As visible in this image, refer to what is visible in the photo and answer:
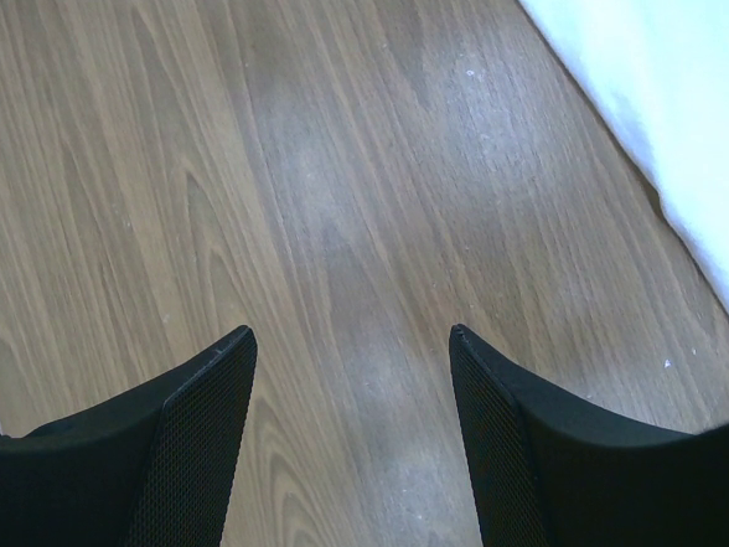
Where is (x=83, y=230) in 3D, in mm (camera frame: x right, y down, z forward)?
(-164, -25, 283)

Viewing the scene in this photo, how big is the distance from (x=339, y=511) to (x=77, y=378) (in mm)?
173

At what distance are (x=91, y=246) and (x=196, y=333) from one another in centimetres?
8.5

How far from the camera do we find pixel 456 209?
0.726 ft

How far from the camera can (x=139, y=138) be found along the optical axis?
27.0 cm

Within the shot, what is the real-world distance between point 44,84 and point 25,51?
0.083 feet

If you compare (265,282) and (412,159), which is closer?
(412,159)

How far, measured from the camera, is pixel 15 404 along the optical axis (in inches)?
11.93

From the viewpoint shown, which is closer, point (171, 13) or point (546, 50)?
point (546, 50)

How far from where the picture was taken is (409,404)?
23.1 centimetres

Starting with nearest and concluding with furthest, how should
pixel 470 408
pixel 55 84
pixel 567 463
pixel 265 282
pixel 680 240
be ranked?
pixel 567 463 → pixel 470 408 → pixel 680 240 → pixel 265 282 → pixel 55 84

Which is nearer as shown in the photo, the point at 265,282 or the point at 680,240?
the point at 680,240

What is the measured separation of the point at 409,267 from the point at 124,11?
215mm

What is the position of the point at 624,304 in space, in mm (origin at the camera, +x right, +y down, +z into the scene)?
(110, 13, 203)

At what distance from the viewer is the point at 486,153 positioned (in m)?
0.217

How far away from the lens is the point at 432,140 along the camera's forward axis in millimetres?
223

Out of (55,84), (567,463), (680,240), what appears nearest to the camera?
(567,463)

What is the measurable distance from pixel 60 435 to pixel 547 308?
188 millimetres

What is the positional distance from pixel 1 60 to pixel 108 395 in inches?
8.45

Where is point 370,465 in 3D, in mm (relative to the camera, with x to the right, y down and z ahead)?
(3, 94, 237)

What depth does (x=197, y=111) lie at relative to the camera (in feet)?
0.848

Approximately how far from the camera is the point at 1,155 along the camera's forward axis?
299 millimetres

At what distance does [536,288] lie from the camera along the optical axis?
213mm
